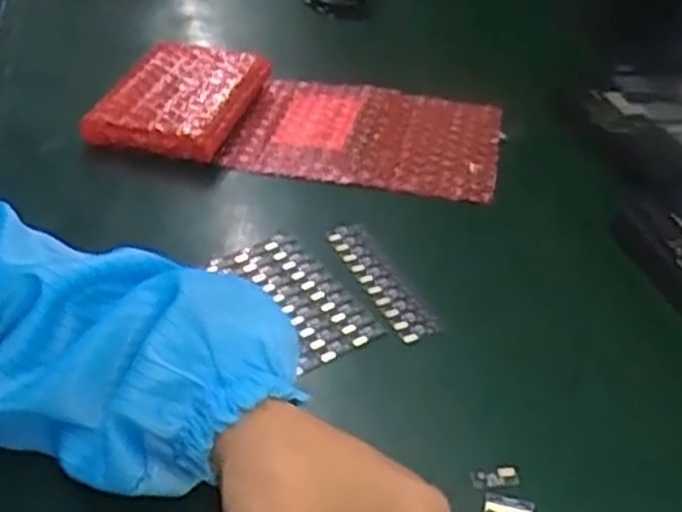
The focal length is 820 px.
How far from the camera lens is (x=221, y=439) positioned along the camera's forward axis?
0.977 ft

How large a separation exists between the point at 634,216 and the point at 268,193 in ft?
0.747

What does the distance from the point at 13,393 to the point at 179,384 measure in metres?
0.077

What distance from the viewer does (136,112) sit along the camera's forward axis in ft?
1.856

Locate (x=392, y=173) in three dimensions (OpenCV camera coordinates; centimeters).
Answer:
(3.4, -5.5, 54.2)

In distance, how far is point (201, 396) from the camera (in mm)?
299

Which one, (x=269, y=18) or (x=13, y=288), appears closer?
(x=13, y=288)

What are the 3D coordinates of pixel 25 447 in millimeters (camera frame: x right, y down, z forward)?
(-138, 83, 361)

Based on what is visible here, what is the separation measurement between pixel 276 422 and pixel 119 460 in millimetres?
65

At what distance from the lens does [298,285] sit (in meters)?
0.465

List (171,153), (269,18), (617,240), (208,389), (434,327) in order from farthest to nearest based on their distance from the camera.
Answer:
(269,18) → (171,153) → (617,240) → (434,327) → (208,389)

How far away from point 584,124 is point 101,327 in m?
0.438

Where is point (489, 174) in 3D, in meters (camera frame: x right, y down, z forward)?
(0.099, -0.054, 0.546)

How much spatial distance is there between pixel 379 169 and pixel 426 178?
3.3cm

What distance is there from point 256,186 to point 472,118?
0.170 metres

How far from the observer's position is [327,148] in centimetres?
56.2

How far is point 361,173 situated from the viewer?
546 millimetres

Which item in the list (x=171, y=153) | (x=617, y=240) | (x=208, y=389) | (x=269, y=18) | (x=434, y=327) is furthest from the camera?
(x=269, y=18)

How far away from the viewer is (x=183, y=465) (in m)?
0.334

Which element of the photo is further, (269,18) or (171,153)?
(269,18)

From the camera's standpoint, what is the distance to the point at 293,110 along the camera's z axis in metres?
0.603

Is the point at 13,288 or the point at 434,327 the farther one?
the point at 434,327

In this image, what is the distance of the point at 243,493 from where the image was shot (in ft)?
0.939
